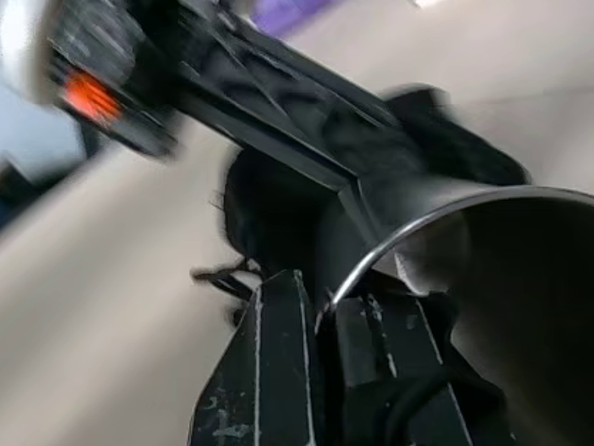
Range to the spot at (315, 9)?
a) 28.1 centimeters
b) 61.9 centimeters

b

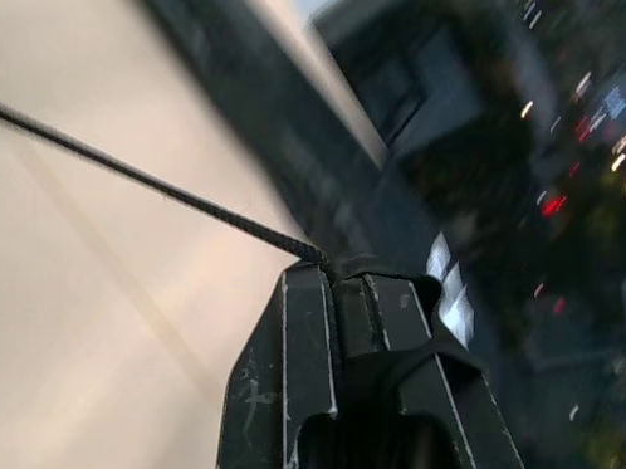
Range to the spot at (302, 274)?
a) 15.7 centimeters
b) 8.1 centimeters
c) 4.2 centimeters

b

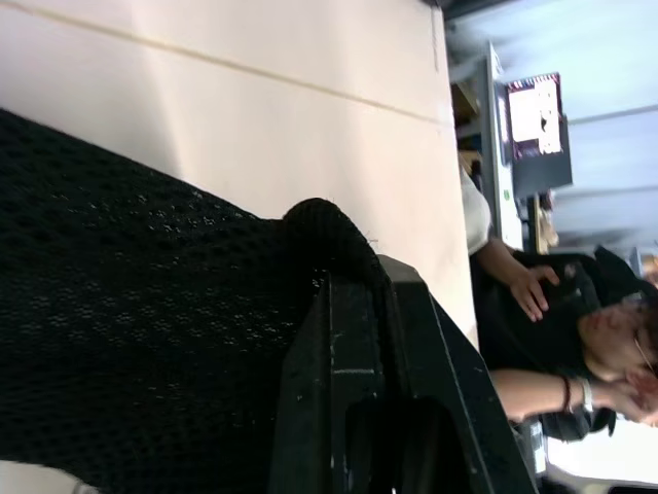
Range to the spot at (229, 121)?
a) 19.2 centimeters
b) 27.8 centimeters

a

